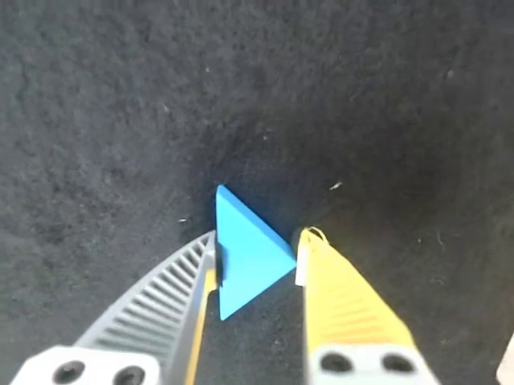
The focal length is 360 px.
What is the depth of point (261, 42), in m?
0.085
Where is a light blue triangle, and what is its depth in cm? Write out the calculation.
Pixel: (245, 253)
Edges: (220, 252), (291, 249)
Span in the image = sqrt((291 - 220)^2 + (252 - 249)^2) = 71 px
Actual span ≈ 2.1 cm
Depth = focal length * actual span / span in the image = 360 * 2.1 / 71 = 10.6 cm
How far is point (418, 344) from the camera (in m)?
0.132
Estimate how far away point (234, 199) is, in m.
0.103
